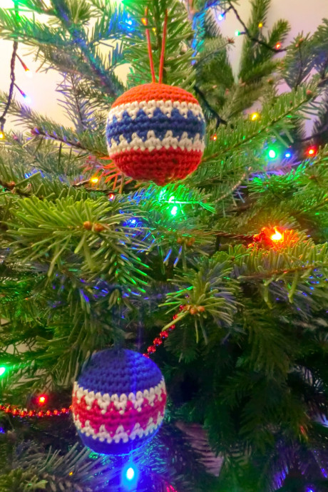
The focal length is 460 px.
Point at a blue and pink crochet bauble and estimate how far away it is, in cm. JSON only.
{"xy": [118, 401], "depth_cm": 29.4}
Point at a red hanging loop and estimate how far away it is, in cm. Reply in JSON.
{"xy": [162, 50], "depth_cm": 33.8}
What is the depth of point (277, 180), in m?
0.459
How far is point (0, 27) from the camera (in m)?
0.423
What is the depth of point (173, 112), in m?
0.304
